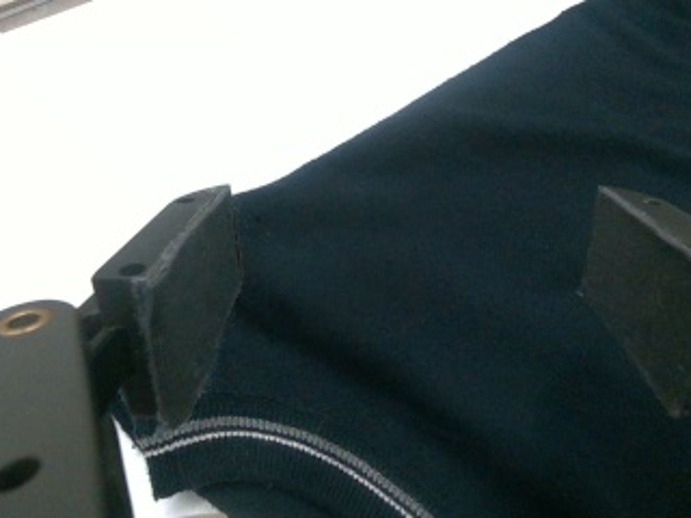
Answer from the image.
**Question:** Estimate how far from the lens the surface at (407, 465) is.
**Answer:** around 183 mm

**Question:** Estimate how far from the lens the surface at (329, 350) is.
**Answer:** around 208 mm

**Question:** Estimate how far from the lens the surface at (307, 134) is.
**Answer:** around 291 mm

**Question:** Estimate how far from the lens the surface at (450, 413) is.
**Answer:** around 194 mm

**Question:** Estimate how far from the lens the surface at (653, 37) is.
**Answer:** around 335 mm

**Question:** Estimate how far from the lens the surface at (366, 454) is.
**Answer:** around 183 mm

